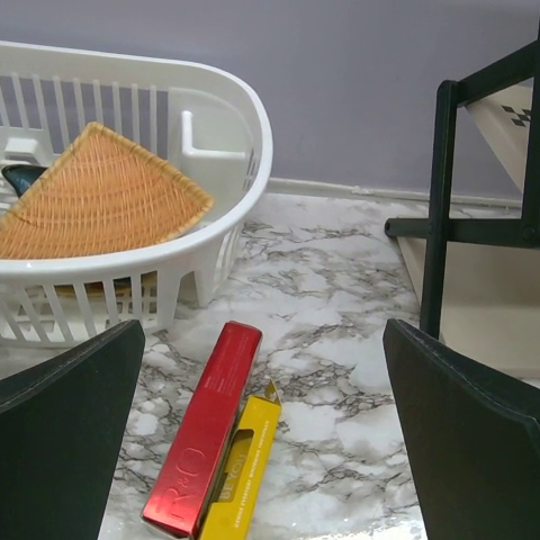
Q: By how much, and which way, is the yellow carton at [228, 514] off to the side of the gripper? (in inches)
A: 1.3 to the left
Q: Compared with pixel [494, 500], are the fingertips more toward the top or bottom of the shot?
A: top
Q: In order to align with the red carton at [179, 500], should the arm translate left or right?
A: left
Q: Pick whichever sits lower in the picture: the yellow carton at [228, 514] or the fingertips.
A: the yellow carton at [228, 514]
